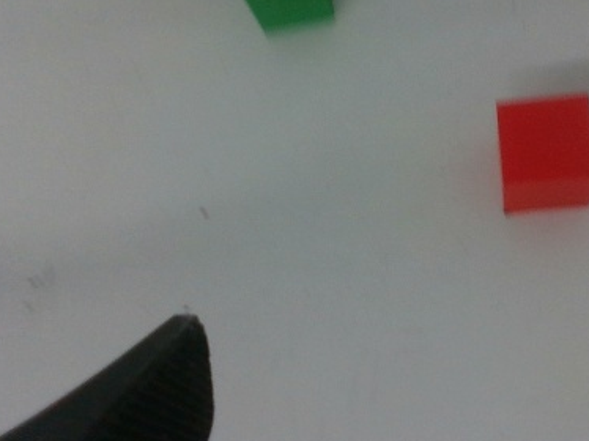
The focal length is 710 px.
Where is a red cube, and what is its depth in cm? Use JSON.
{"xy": [545, 125], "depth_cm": 37.4}
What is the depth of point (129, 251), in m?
0.444
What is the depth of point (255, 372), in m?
0.408
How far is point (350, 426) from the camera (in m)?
0.391
